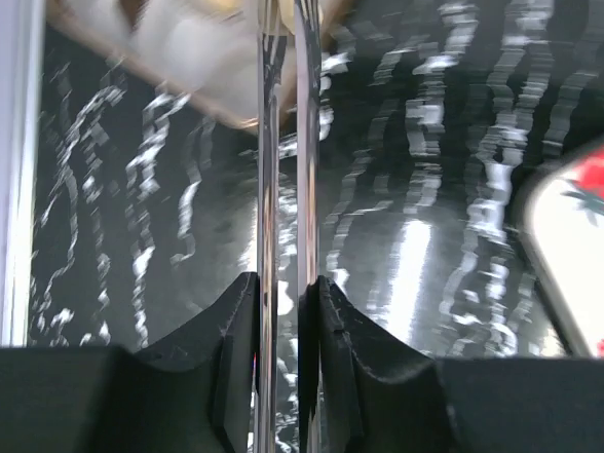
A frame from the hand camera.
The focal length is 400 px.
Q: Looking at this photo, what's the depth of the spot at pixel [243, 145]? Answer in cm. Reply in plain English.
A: The camera is separated from the spot at pixel [243, 145] by 33.4 centimeters.
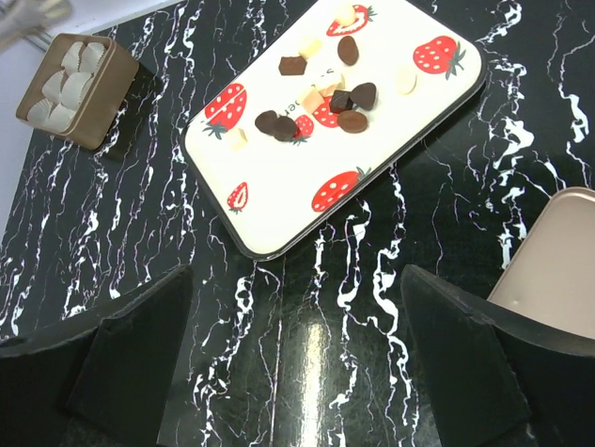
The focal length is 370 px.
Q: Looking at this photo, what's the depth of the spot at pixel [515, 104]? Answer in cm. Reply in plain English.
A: The camera is separated from the spot at pixel [515, 104] by 38.1 centimeters.
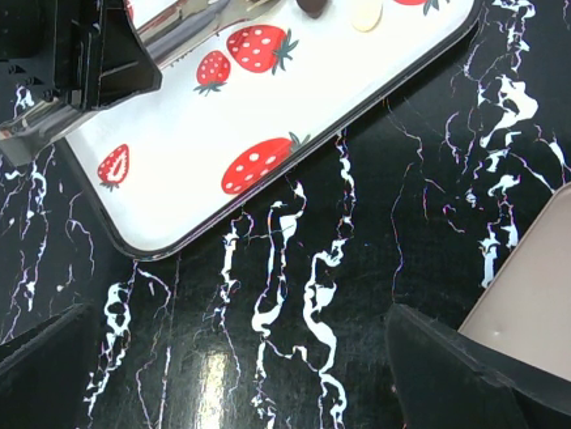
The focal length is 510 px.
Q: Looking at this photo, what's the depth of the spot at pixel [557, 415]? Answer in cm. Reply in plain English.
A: The camera is separated from the spot at pixel [557, 415] by 7.1 centimeters.
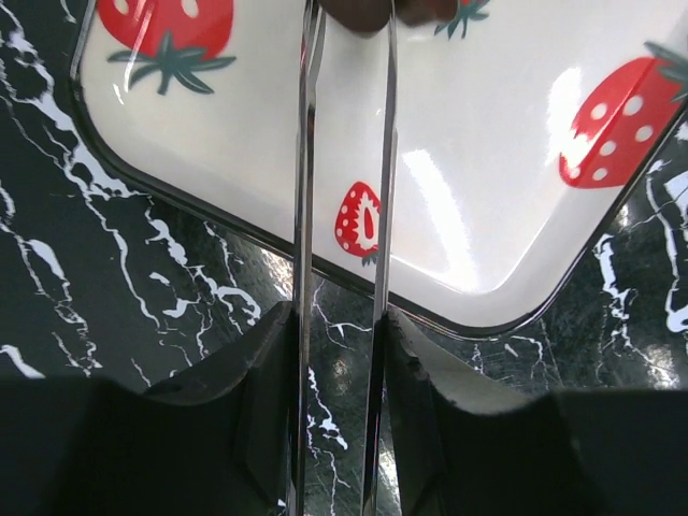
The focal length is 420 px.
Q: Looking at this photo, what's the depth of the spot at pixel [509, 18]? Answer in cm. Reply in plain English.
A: The camera is separated from the spot at pixel [509, 18] by 19.4 centimeters.
